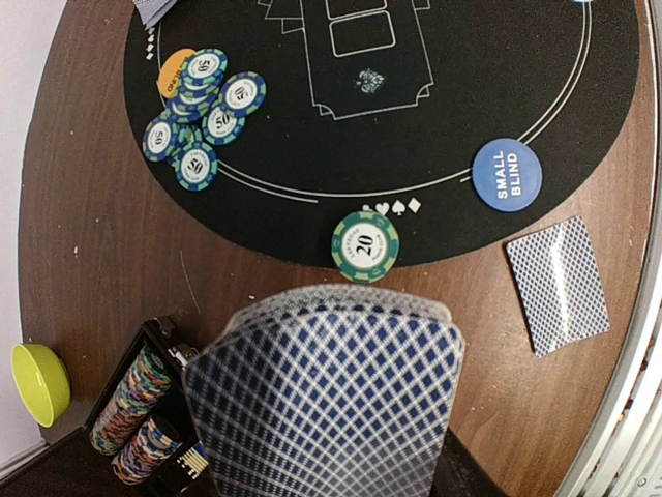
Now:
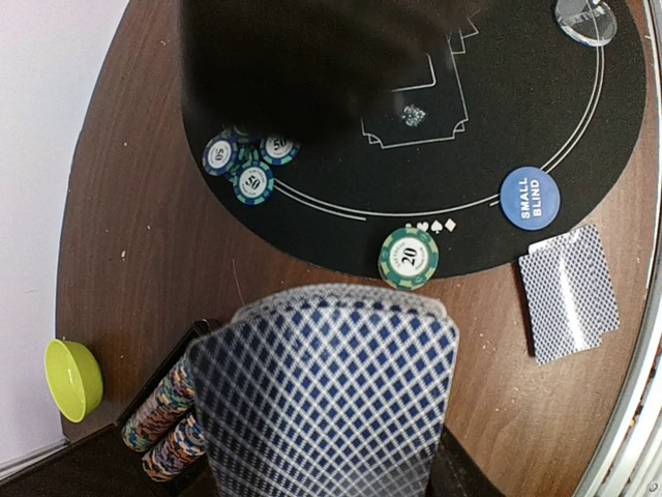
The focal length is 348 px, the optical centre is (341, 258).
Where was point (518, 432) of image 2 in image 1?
[497, 431]
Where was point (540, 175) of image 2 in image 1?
[518, 147]
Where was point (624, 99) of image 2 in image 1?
[614, 62]
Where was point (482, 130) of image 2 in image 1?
[450, 96]
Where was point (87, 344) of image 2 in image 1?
[51, 346]
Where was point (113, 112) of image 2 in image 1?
[59, 99]
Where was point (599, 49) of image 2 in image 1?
[586, 5]
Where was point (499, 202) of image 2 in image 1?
[470, 178]
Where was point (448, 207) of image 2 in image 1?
[412, 185]
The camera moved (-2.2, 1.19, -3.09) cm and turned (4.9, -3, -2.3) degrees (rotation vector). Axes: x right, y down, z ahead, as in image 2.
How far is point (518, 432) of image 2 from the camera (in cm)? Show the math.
In image 1: (497, 431)
Lens distortion: too large to triangulate
Estimated depth ≈ 23.8 cm
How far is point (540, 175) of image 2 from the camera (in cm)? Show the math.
In image 1: (518, 147)
Lens distortion: too large to triangulate
Estimated depth ≈ 23.3 cm
